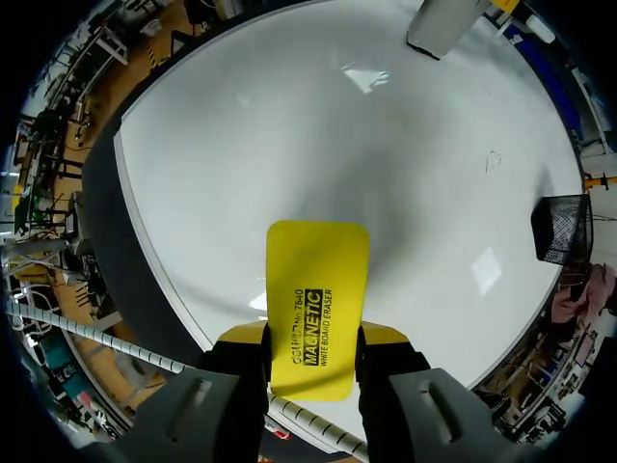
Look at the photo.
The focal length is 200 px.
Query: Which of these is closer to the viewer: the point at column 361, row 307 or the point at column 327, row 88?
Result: the point at column 361, row 307
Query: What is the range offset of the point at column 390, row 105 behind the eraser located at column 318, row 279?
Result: approximately 5.2 centimeters
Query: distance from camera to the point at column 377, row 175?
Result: approximately 14.9 centimeters
